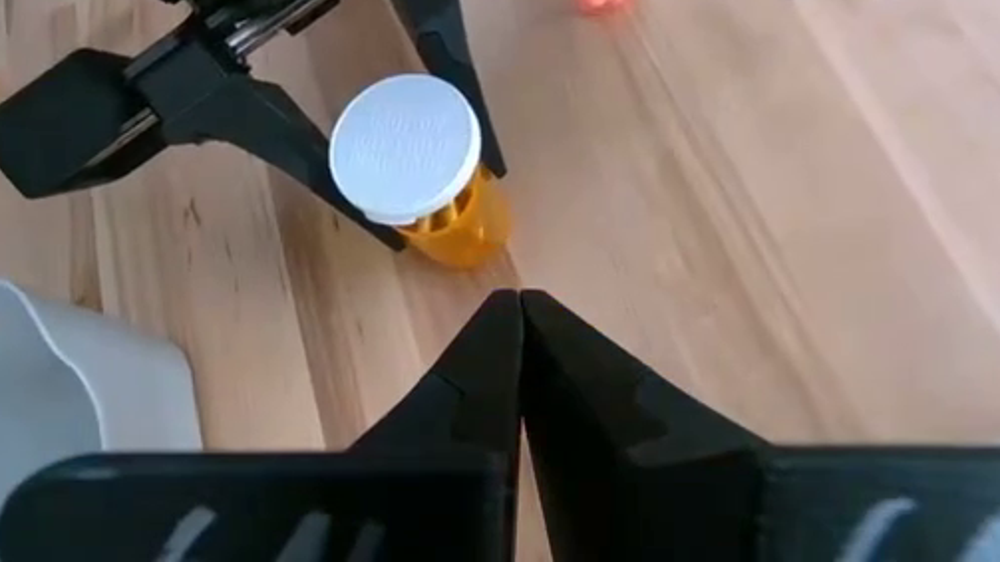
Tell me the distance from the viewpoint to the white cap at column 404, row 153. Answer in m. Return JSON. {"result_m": 0.185}
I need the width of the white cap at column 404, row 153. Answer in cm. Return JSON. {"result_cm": 4.4}
